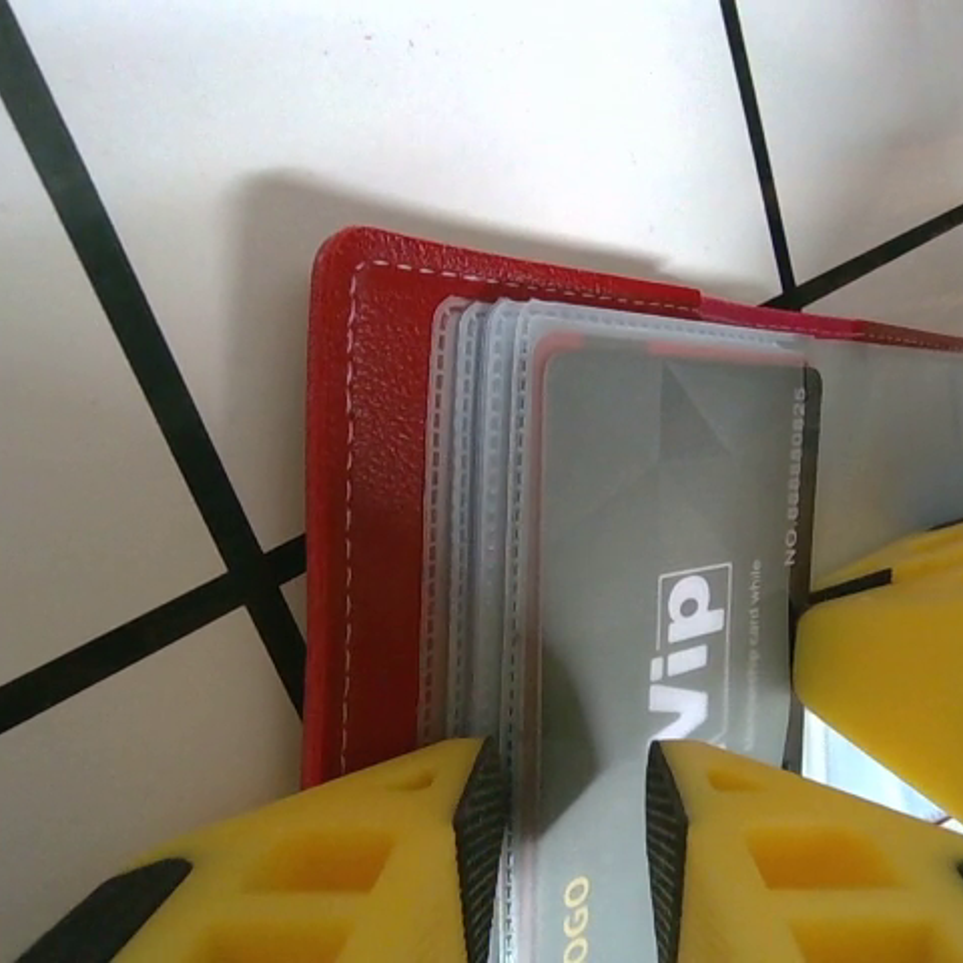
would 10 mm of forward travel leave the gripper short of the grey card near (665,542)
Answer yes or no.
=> yes
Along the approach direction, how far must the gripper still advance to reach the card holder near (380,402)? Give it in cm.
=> approximately 0.8 cm
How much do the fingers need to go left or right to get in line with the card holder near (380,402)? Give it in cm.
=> left 2.0 cm
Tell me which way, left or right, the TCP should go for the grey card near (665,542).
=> right
